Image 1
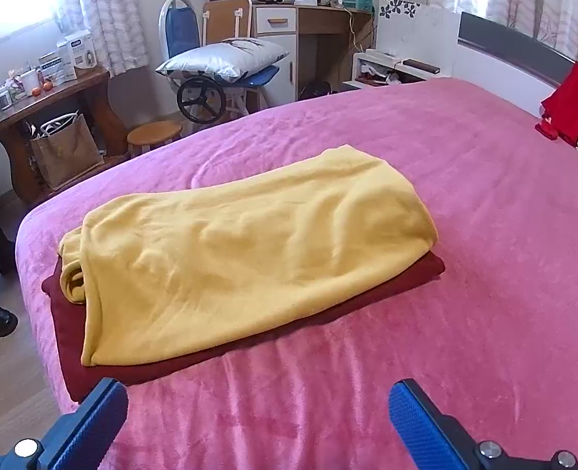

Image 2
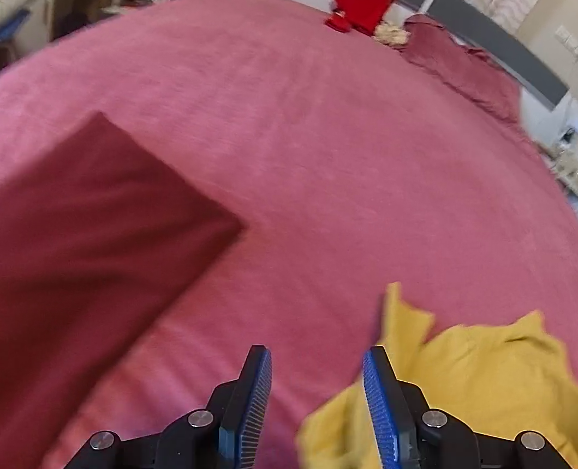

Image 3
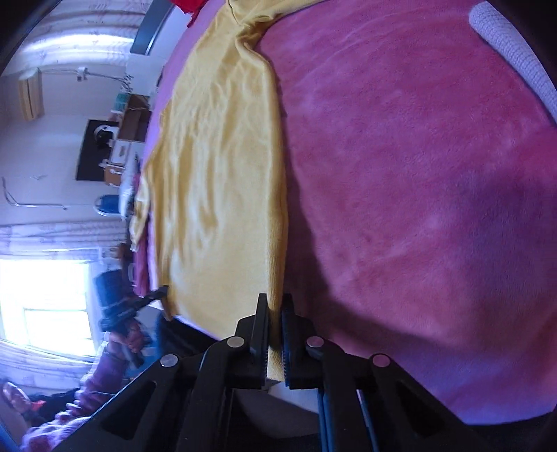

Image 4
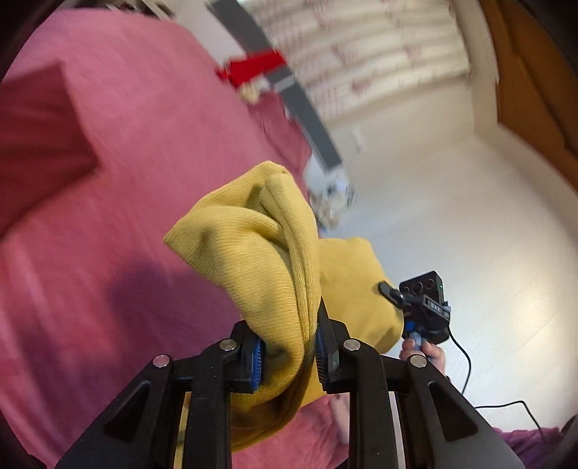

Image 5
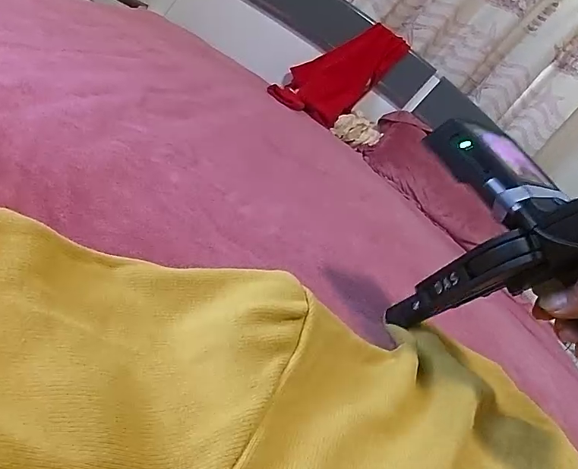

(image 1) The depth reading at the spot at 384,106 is 0.832 m.
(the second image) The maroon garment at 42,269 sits 0.212 m from the camera.
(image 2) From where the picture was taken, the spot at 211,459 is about 0.063 m away.
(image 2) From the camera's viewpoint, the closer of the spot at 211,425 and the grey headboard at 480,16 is the spot at 211,425.
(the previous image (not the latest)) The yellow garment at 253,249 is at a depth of 0.089 m.
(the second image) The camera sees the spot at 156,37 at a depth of 0.607 m.
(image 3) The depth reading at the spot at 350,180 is 0.102 m.
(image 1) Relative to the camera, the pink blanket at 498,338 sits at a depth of 0.299 m.
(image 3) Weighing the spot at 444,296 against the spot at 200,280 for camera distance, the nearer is the spot at 444,296.
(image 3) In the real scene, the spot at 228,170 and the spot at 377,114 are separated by 0.129 m, point to point.
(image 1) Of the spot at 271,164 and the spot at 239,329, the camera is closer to the spot at 239,329.
